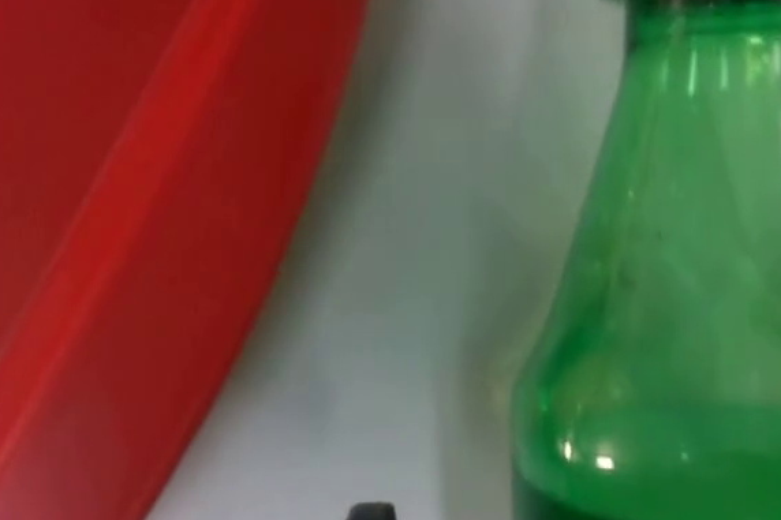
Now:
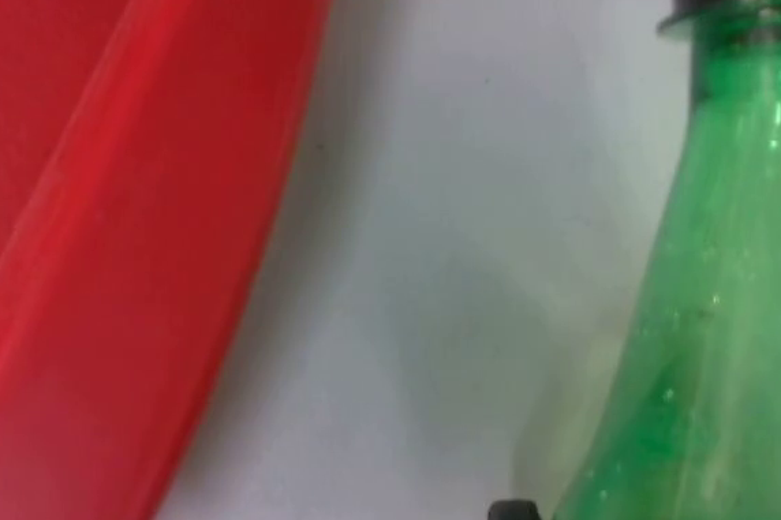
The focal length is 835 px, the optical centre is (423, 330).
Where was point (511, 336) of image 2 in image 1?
[505, 250]
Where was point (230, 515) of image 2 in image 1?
[273, 391]
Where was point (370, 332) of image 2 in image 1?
[391, 243]
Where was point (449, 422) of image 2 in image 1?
[453, 319]
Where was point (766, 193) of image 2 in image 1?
[712, 136]
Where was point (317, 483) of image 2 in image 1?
[345, 367]
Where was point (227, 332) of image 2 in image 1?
[287, 225]
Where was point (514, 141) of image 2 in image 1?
[511, 89]
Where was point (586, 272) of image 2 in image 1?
[567, 198]
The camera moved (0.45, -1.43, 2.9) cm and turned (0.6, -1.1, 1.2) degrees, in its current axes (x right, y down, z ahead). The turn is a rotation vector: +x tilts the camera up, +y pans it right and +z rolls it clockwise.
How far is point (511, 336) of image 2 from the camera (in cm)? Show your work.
Same point in image 1: (505, 250)
Lens distortion: small
Corrected for the turn = (505, 250) rotated by (-0.6, 1.1, -1.2) degrees = (520, 257)
Shift in y = 257 − 336 = -79 px
Pixels from centre = 257 − 330 = -73 px
Depth = (focal length × move down − pixels from centre × move ahead) ÷ shift = (835 × (-1.43) − (-73) × 2.9) ÷ (-79) = (-1194.05 − (-211.7)) ÷ (-79) = -982.35 ÷ (-79) = 12.4 cm
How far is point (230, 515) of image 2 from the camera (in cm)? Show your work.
Same point in image 1: (273, 391)
Lens distortion: small
Corrected for the turn = (273, 391) rotated by (-0.6, 1.1, -1.2) degrees = (291, 403)
Shift in y = 403 − 515 = -112 px
Pixels from centre = 403 − 330 = 73 px
Depth = (focal length × move down − pixels from centre × move ahead) ÷ shift = (835 × (-1.43) − 73 × 2.9) ÷ (-112) = (-1194.05 − 211.7) ÷ (-112) = -1405.75 ÷ (-112) = 12.6 cm
